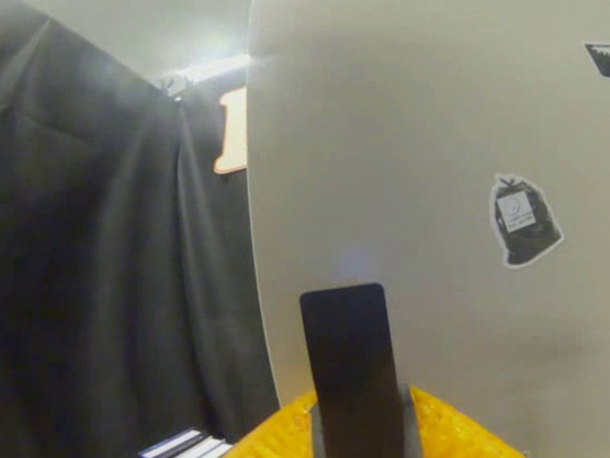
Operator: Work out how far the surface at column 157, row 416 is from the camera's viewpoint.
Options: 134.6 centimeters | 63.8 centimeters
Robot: 63.8 centimeters
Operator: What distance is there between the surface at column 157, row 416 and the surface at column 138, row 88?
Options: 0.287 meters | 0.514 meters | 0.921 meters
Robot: 0.921 meters
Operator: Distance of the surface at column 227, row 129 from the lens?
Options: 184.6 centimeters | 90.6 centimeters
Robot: 90.6 centimeters
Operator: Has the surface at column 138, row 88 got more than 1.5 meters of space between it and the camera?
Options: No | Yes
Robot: No
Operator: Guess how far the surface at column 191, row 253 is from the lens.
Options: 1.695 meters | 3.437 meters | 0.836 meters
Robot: 0.836 meters
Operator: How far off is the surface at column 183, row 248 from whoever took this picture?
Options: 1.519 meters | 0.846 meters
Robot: 0.846 meters
